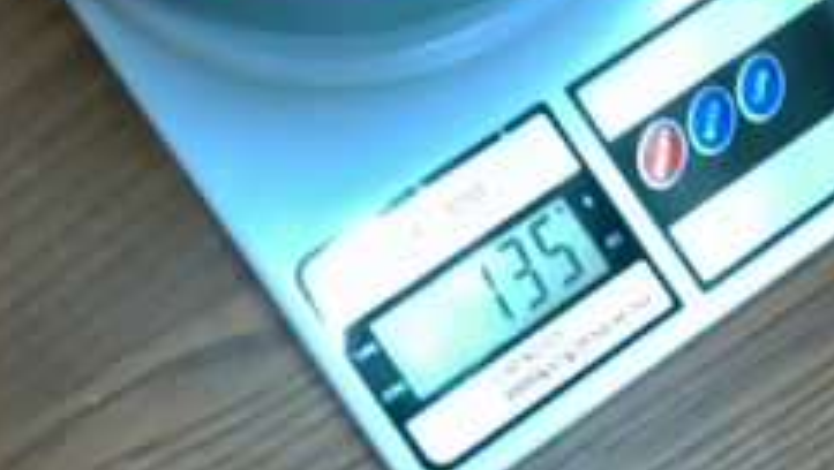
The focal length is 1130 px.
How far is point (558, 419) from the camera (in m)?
0.25
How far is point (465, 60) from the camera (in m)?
0.25
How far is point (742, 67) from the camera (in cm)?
25.7
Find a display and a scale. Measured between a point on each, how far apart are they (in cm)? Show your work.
Display: pixel (513, 281), depth ~ 24.7 cm
Scale: pixel (513, 181), depth ~ 24.9 cm
Offset in the image plane ~ 2.2 cm
Depth offset = 24.9 - 24.7 = 0.2 cm
Total distance = sqrt(offset in the image plane**2 + depth offset**2) = sqrt(2.2**2 + 0.2**2) = 2.2 cm
